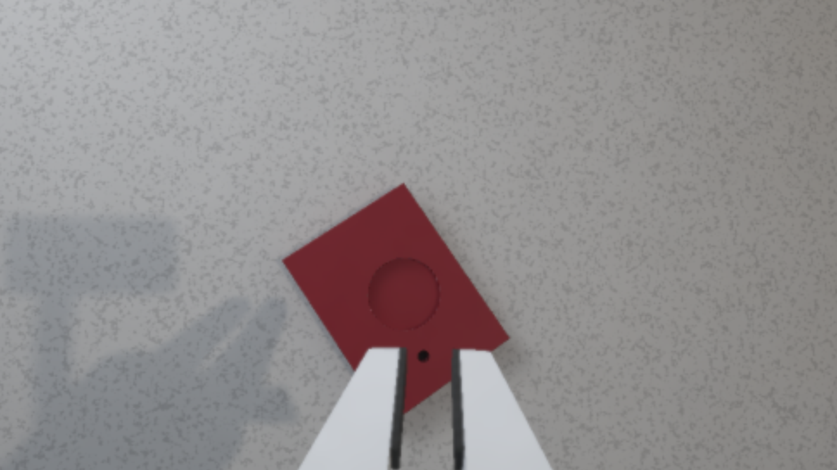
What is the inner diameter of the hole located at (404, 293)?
About 4.0 centimeters.
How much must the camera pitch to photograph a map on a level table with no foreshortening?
About 10 degrees.
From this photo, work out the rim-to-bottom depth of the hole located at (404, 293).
About 0.4 centimeters.
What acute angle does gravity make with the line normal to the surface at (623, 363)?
About 0 degrees.
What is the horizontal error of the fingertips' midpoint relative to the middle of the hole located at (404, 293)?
About 2.0 centimeters.
